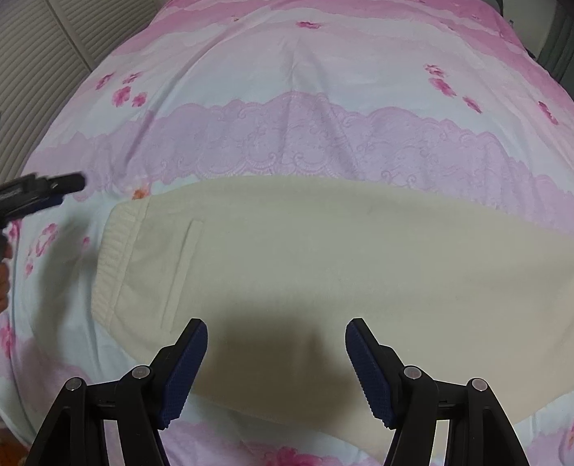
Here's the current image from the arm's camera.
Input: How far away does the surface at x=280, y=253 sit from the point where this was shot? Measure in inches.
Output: ~8.7 inches
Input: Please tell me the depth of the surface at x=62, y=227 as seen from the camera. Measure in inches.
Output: ~11.2 inches
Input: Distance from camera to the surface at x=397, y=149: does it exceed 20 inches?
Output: no
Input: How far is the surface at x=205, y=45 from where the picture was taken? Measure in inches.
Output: ~14.4 inches
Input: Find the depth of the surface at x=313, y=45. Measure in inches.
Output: ~12.3 inches
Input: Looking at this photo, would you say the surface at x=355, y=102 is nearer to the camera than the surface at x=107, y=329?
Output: no
